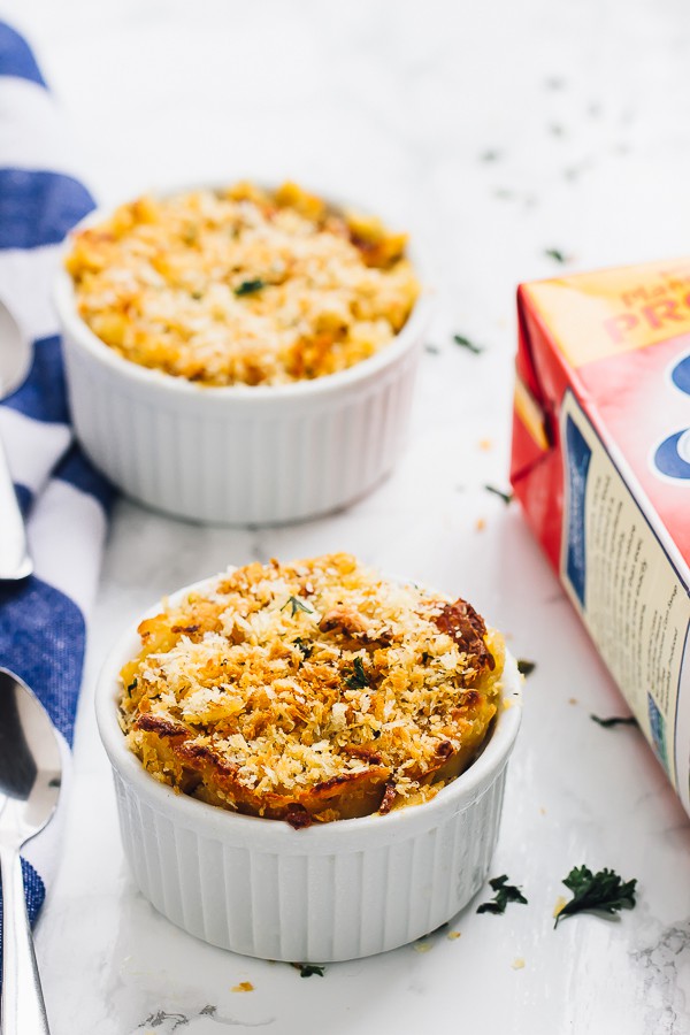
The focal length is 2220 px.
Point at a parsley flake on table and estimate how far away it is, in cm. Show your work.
Location: (596, 892)
Edge pixels: (559, 910), (635, 888)
Apparent size = sqrt((635 - 559)^2 + (910 - 888)^2) = 79 px
Physical size: about 1.9 cm
Depth = focal length * physical size / apparent size = 2220 * 1.9 / 79 = 53.4 cm
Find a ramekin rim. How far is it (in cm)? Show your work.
Location: (284, 829)
Edge pixels: (101, 740), (491, 781)
Apparent size = sqrt((491 - 101)^2 + (781 - 740)^2) = 392 px
Physical size: about 8.7 cm
Depth = focal length * physical size / apparent size = 2220 * 8.7 / 392 = 49.3 cm
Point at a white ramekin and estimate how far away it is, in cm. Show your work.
Location: (311, 861)
Edge pixels: (124, 841), (490, 861)
Apparent size = sqrt((490 - 124)^2 + (861 - 841)^2) = 367 px
Physical size: about 8.3 cm
Depth = focal length * physical size / apparent size = 2220 * 8.3 / 367 = 50.2 cm
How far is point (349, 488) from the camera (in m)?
0.642
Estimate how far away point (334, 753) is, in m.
0.493
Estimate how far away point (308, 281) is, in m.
0.637
